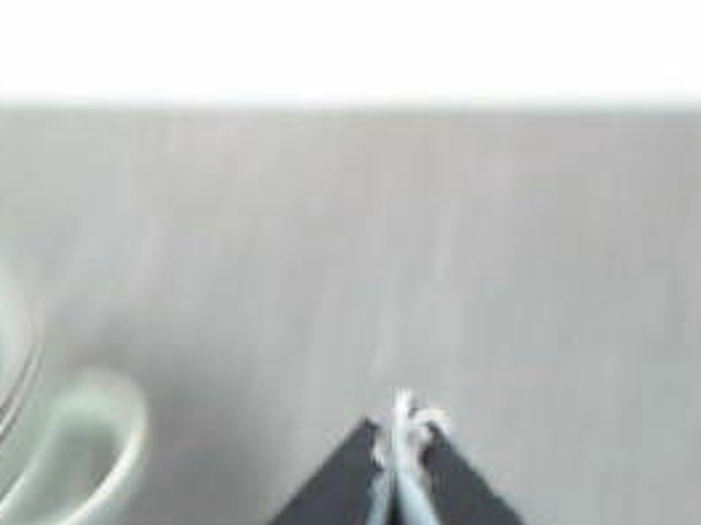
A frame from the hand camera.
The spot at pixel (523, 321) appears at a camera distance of 57.0 centimeters.
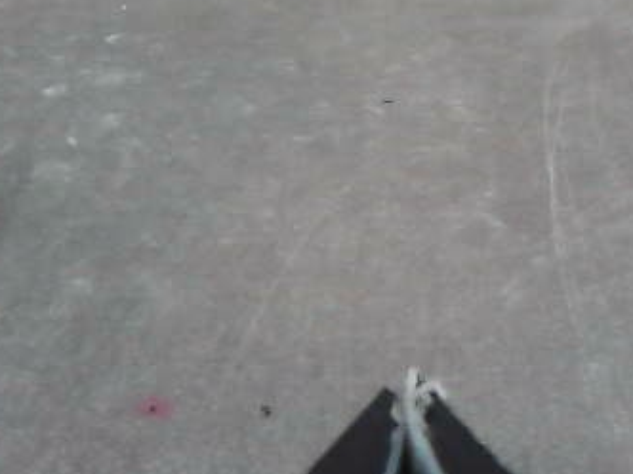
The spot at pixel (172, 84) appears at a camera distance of 51.5 centimeters.
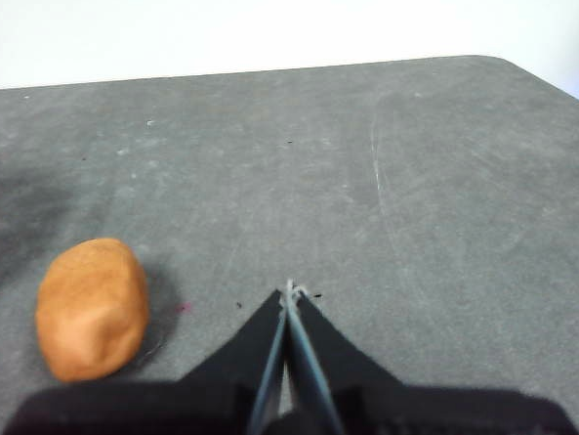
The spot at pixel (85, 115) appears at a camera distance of 59.6 centimeters.
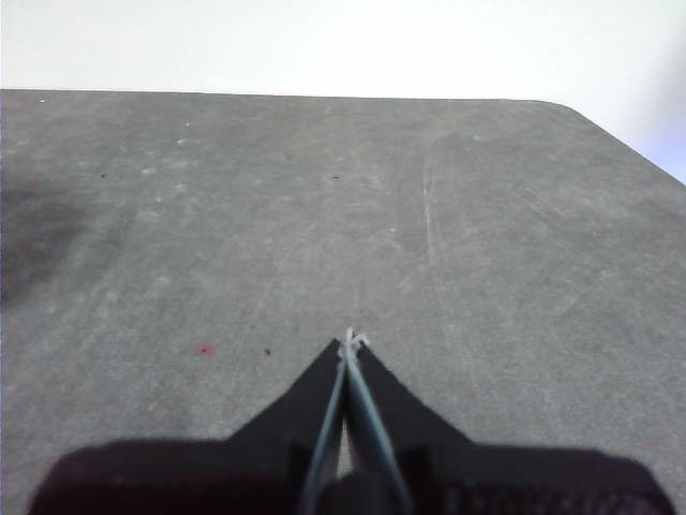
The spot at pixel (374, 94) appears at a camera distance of 72.8 centimeters.
